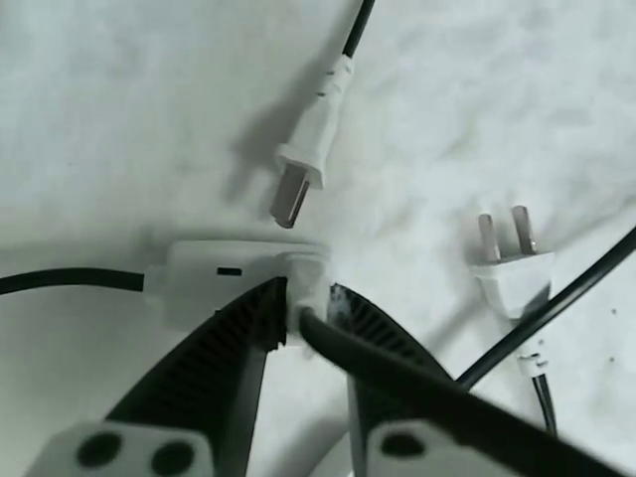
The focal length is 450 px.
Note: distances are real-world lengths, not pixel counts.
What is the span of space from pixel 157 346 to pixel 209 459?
3.44 inches

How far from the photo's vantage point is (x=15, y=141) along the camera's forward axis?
14.4cm

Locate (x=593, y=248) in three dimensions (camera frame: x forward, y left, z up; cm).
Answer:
(15.2, -9.0, -0.3)

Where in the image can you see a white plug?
(306, 277)

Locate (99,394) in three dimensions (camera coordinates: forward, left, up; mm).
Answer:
(152, 77, -53)

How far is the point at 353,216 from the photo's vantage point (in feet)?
0.495

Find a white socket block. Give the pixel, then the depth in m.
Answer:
(204, 283), 0.141 m

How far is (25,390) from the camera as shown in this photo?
0.151 m

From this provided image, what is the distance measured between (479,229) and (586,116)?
0.166 ft

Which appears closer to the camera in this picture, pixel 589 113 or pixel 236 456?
pixel 236 456

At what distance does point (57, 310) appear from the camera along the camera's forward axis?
14.8cm

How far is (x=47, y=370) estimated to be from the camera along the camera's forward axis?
0.150 m

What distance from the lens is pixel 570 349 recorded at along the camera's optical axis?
0.499 feet

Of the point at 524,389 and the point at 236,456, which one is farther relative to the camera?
the point at 524,389

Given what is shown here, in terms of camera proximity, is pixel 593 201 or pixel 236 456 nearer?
pixel 236 456

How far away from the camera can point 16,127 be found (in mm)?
143

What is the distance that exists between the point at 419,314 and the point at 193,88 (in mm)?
107

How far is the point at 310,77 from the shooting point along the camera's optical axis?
0.147 metres

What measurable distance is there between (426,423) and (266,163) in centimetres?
10.0
